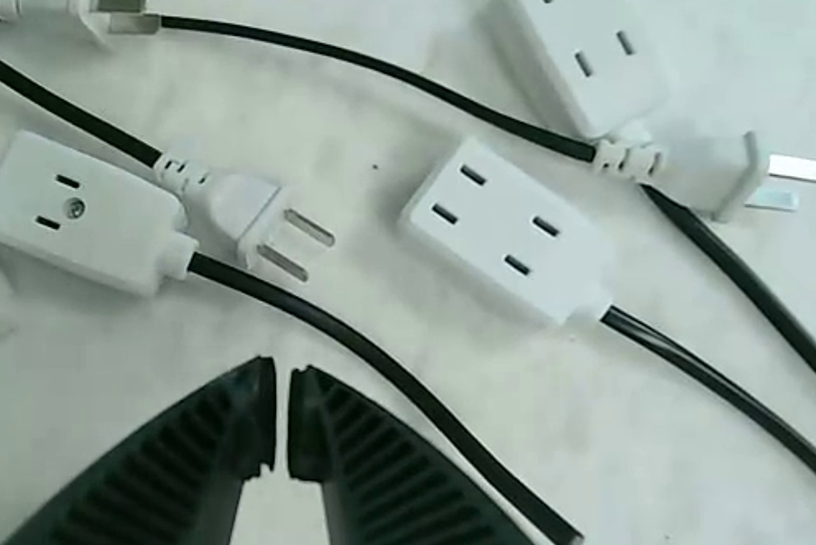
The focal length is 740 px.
Give me a length estimate for the double socket at (507, 228). Round it. Reply in plain English.

Probably 6 centimetres.

How far should the jaws open to grab the double socket at (507, 228)? Round it. Reply in plain English.

About 3 centimetres, judging by the image.

Guess how far the double socket at (507, 228) is from the lens. Round it. Reply in plain English.

Depth: 19 centimetres.

What depth does the camera see the loose two-prong plug at (262, 236) at? Round it. Reply in plain English.

20 centimetres or so.

